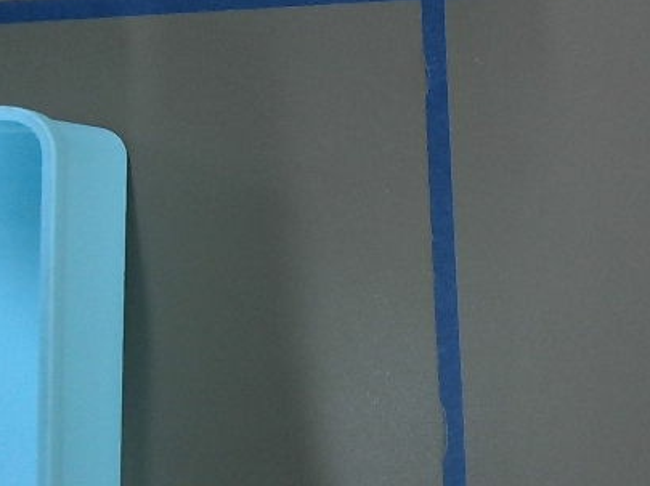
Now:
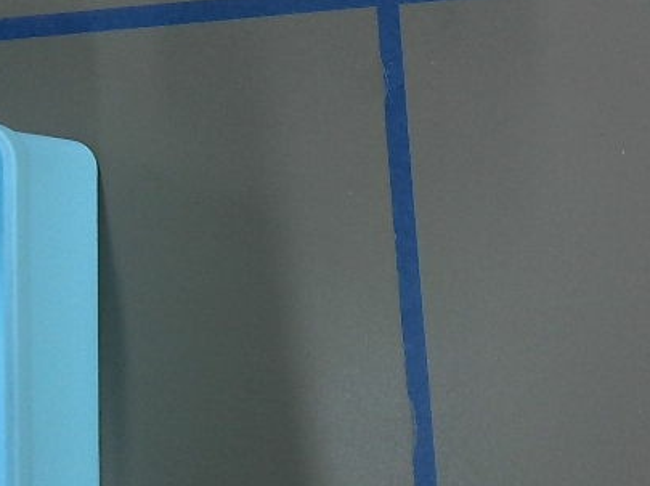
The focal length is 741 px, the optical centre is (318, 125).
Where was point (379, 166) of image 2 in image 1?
[418, 164]
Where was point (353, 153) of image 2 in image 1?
[392, 150]
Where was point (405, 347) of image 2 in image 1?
[439, 351]
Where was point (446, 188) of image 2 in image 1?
[487, 189]
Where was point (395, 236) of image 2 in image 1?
[432, 237]
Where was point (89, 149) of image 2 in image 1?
[119, 138]
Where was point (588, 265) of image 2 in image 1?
[630, 273]
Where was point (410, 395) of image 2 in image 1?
[442, 400]
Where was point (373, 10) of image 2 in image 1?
[417, 2]
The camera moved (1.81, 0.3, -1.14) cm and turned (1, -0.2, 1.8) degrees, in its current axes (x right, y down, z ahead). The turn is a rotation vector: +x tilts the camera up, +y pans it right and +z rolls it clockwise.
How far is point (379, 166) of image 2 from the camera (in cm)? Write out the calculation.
Match in image 1: (418, 164)
Lens distortion: small
Without the rotation = (418, 164) rotated by (-1, 0.2, -1.8) degrees = (422, 174)
Parallax in x = 422 - 379 = 43 px
Pixels from centre = 422 - 318 = 104 px
Depth = (focal length * move right - pixels from centre * move ahead) / parallax = (741 * 1.81 - 104 * (-1.14)) / 43 = (1341.21 - (-118.56)) / 43 = 1459.77 / 43 = 33.9 cm
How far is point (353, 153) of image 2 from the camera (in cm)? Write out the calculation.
Match in image 1: (392, 150)
Lens distortion: small
Without the rotation = (392, 150) rotated by (-1, 0.2, -1.8) degrees = (396, 161)
Parallax in x = 396 - 353 = 43 px
Pixels from centre = 396 - 318 = 78 px
Depth = (focal length * move right - pixels from centre * move ahead) / parallax = (741 * 1.81 - 78 * (-1.14)) / 43 = (1341.21 - (-88.92)) / 43 = 1430.13 / 43 = 33.3 cm
